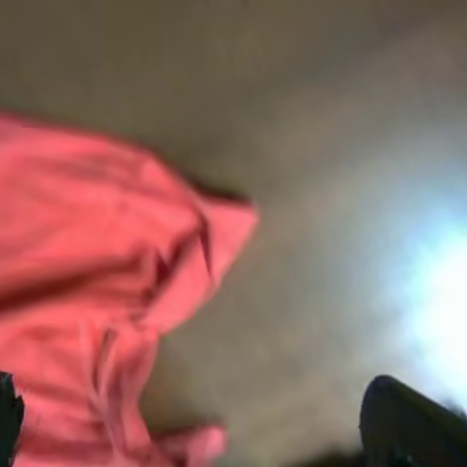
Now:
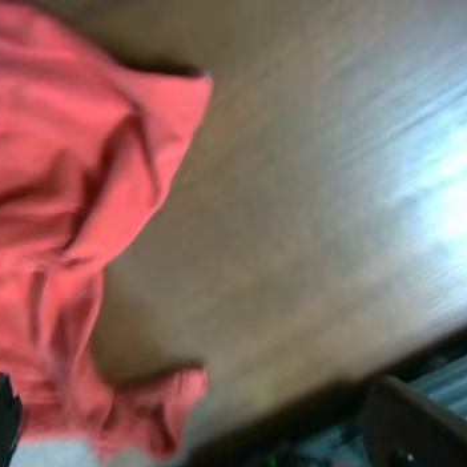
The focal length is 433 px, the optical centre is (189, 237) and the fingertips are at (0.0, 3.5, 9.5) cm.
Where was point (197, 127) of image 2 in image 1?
[245, 241]
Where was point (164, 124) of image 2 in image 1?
[222, 234]
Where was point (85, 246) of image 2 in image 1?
[152, 316]
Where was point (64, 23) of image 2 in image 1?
[165, 163]
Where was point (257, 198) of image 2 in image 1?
[284, 297]
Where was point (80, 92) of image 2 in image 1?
[167, 208]
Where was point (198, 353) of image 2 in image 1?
[222, 412]
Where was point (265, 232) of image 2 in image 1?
[286, 322]
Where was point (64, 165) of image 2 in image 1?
[145, 253]
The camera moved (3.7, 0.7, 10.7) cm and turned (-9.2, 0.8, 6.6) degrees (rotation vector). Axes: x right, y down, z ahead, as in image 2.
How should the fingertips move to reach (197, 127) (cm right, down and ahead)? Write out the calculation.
Same point in image 1: (245, 241)
Lens distortion: small
Without the rotation = (245, 241) rotated by (9.2, -0.8, -6.6) degrees = (236, 165)
Parallax in x = 236 - 197 = 39 px
Pixels from centre = 236 - 189 = 47 px
Depth = (focal length * move right - pixels from centre * move ahead) / parallax = (433 * 3.7 - 47 * 10.7) / 39 = (1602.1 - 502.9) / 39 = 1099.2 / 39 = 28.2 cm
Right of the camera = (x - centre x) * depth / focal length = (197 - 189) * 28.2 / 433 = 0.5 cm
Down from the camera = (y - centre y) * depth / focal length = (127 - 237) * 28.2 / 433 = -7.2 cm
From the fingertips = (right, down, depth) - fingertips = (0.5, -7.2, 28.2) - (0.0, 3.5, 9.5) = (0.5, -10.7, 18.7) cm
Between the fingers? no
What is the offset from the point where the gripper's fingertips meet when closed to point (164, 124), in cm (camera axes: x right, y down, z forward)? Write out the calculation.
Same point in image 1: (222, 234)
Lens distortion: small
Without the rotation = (222, 234) rotated by (9.2, -0.8, -6.6) degrees = (212, 160)
Parallax in x = 212 - 164 = 48 px
Pixels from centre = 212 - 189 = 23 px
Depth = (focal length * move right - pixels from centre * move ahead) / parallax = (433 * 3.7 - 23 * 10.7) / 48 = (1602.1 - 246.1) / 48 = 1356 / 48 = 28.2 cm
Right of the camera = (x - centre x) * depth / focal length = (164 - 189) * 28.2 / 433 = -1.6 cm
Down from the camera = (y - centre y) * depth / focal length = (124 - 237) * 28.2 / 433 = -7.4 cm
From the fingertips = (right, down, depth) - fingertips = (-1.6, -7.4, 28.2) - (0.0, 3.5, 9.5) = (-1.6, -10.9, 18.7) cm
Between the fingers? no
